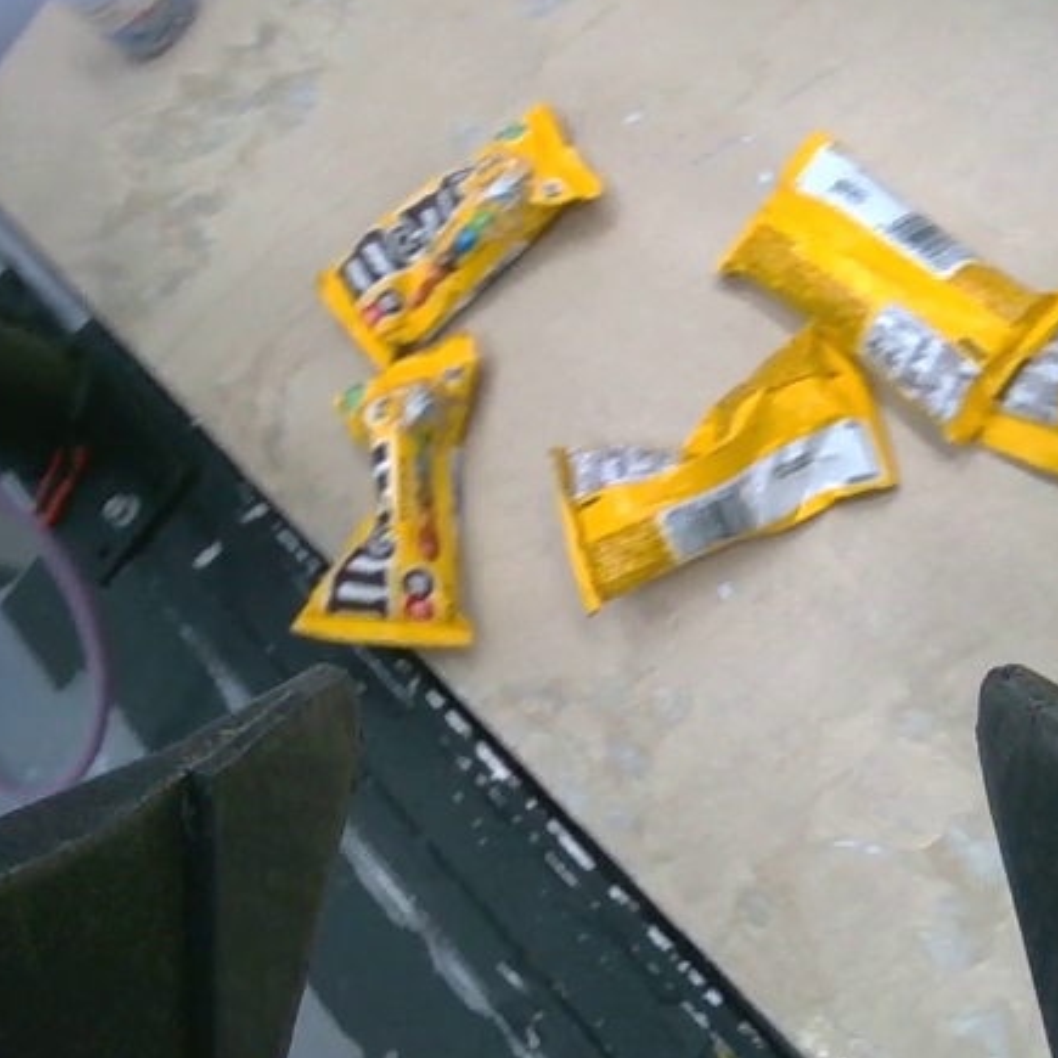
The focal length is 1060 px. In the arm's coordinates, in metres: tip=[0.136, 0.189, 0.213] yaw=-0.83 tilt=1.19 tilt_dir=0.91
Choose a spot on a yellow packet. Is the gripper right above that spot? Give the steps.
Yellow packet: at (784, 453)
Spot straight below the gripper: (919, 782)
Gap right in the picture ≈ -0.036 m
Gap up in the picture ≈ 0.110 m
Picture right, in the arm's axes = (cos(yaw), sin(yaw)) = (cos(-0.83), sin(-0.83)) = (0.675, -0.738)
Picture up, in the arm's axes = (-sin(yaw), cos(yaw)) = (0.738, 0.675)
Move = gap right * picture right + gap up * picture up = -0.036 * (0.675, -0.738) + 0.110 * (0.738, 0.675) = (0.057, 0.101) m
Target = tip + move = (0.136, 0.189) + (0.057, 0.101) = (0.193, 0.290) m
Distance to move = sqrt(0.057^2 + 0.101^2) = 0.116 m
Lined up (within 0.02 m)? 0.116 >= 0.02, so no
